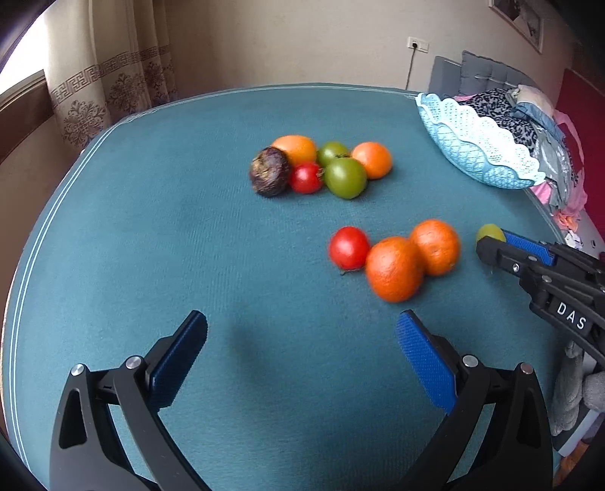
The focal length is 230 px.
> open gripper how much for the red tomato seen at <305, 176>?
23 mm
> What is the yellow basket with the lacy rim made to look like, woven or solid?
The basket is light blue, not yellow.
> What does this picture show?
Small fruits, including orange, red and green ones, sit on a blue-green table surface, with black gripper jaws in the foreground, another gripper on the right and a light blue basket near the table's edge.
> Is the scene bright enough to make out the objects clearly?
Yes, it's well lit.
